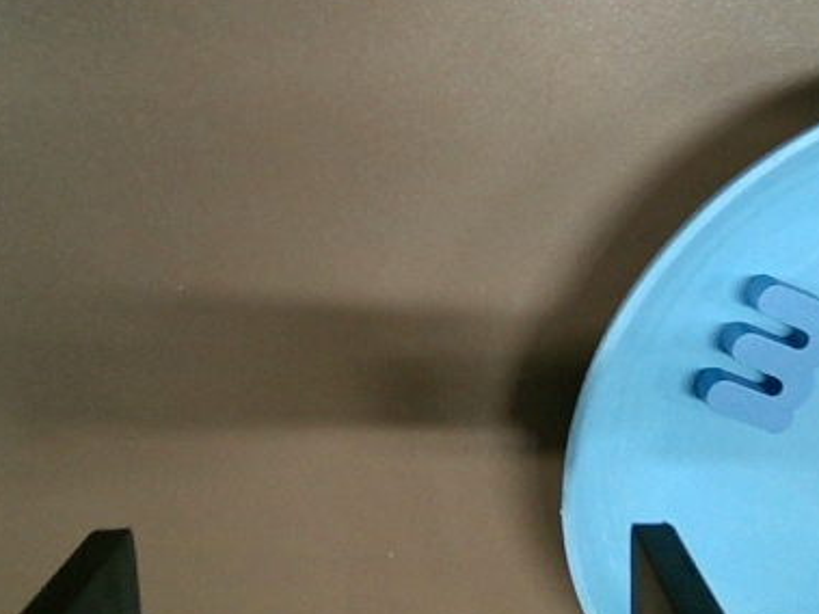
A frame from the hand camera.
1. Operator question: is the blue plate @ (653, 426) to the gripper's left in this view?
no
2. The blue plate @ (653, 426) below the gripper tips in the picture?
No.
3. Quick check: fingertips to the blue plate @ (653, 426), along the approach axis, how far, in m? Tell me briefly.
0.05 meters or so.
